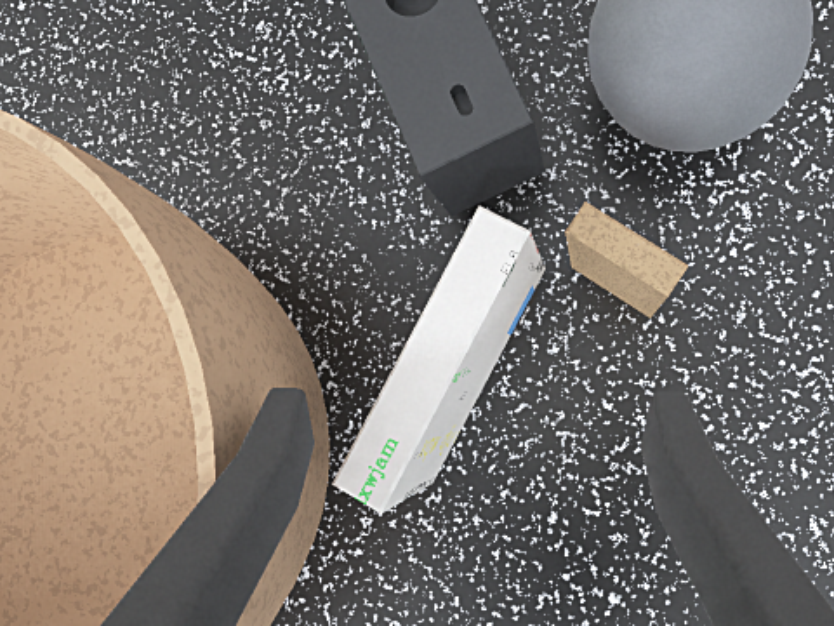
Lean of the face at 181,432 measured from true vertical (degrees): 90
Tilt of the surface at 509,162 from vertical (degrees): 0
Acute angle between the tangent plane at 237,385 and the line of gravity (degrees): 2
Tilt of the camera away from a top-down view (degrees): 15
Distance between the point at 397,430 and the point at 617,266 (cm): 6
